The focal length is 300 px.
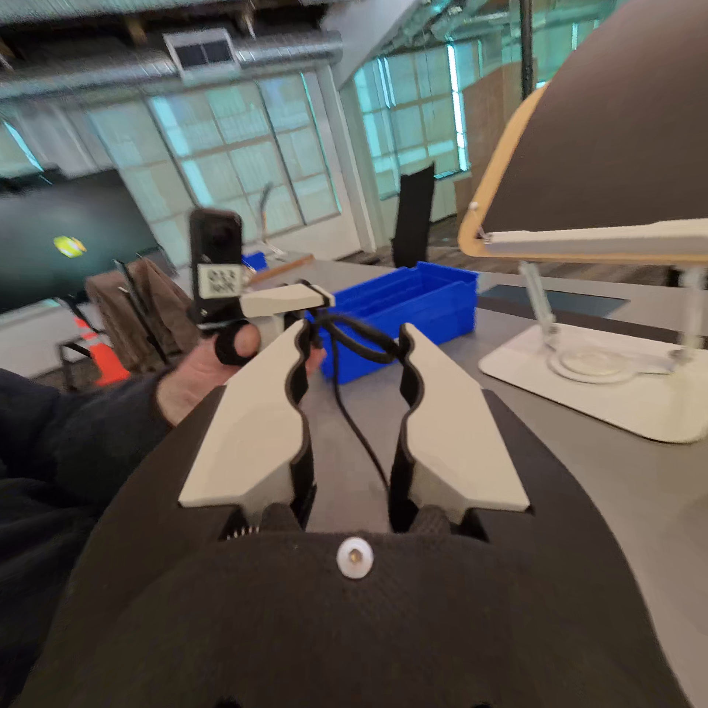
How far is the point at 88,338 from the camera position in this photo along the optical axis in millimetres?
3004

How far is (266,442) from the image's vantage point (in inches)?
2.93

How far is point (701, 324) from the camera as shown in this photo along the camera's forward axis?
1.256 feet

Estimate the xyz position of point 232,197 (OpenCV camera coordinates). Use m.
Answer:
(-1.901, -2.449, 4.647)

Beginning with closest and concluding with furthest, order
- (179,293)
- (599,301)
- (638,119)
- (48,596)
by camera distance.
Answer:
(48,596) → (638,119) → (599,301) → (179,293)

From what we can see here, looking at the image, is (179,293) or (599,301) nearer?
(599,301)

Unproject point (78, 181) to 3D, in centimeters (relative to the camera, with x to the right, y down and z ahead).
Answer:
(-257.6, -161.0, 278.0)

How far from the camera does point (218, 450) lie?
0.07 m

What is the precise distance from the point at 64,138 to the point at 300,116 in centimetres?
307.1

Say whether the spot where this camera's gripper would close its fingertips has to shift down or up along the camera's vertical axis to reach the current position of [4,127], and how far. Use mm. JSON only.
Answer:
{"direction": "up", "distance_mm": 2568}

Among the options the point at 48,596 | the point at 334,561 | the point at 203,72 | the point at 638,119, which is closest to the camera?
the point at 334,561

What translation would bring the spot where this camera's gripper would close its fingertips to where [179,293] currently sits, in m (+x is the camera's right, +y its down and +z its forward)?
(-1.140, -0.378, 1.781)

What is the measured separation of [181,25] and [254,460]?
218.21 inches

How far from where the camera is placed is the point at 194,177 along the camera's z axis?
436.6 centimetres

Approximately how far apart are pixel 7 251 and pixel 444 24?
5916 millimetres

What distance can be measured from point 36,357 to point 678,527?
581.5cm

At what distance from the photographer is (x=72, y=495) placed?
320 millimetres

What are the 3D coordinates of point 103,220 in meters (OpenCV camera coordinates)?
(-2.459, -1.314, 2.920)

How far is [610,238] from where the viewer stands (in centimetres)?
24.7

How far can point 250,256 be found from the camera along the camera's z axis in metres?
2.00

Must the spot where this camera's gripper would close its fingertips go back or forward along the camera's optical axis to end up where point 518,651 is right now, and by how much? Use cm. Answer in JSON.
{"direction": "back", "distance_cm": 11.2}

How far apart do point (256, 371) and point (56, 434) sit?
0.39m

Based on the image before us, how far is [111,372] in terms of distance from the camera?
3074mm

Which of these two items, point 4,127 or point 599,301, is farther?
point 4,127

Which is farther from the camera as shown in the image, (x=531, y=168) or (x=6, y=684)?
(x=531, y=168)

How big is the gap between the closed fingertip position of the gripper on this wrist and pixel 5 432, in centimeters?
39.5

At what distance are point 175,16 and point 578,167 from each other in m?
4.91
